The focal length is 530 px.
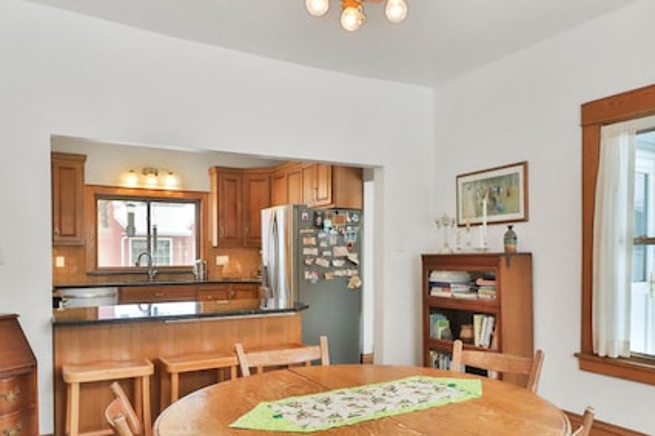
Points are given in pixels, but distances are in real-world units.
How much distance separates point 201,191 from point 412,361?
3.71 meters

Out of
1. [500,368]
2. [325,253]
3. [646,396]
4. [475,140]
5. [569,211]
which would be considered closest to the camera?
[500,368]

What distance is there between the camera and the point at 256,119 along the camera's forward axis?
13.3 ft

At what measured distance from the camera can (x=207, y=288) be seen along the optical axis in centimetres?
630

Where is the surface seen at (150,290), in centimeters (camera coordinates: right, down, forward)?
(-198, 83, 616)

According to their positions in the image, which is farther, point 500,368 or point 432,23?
point 432,23

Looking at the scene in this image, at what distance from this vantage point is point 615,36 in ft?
10.5

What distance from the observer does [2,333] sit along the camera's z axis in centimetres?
284

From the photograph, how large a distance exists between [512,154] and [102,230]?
491cm

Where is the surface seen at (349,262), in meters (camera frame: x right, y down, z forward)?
(0.23, 0.46, 5.35)

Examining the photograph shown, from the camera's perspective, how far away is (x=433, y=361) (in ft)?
13.6

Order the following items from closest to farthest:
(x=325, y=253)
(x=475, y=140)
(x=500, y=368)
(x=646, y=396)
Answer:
(x=500, y=368) < (x=646, y=396) < (x=475, y=140) < (x=325, y=253)

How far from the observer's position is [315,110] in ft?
14.1

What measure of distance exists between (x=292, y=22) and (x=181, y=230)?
164 inches

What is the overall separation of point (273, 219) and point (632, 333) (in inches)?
137

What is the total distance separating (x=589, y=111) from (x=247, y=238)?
4629 mm

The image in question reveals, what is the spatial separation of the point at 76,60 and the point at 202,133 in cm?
84

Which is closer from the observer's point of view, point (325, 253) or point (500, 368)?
point (500, 368)

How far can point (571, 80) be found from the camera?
347cm

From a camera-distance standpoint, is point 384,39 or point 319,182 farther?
point 319,182

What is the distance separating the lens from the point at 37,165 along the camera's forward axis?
337 centimetres

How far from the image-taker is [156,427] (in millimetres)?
1609

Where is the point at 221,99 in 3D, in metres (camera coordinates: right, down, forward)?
(-0.75, -0.84, 3.95)
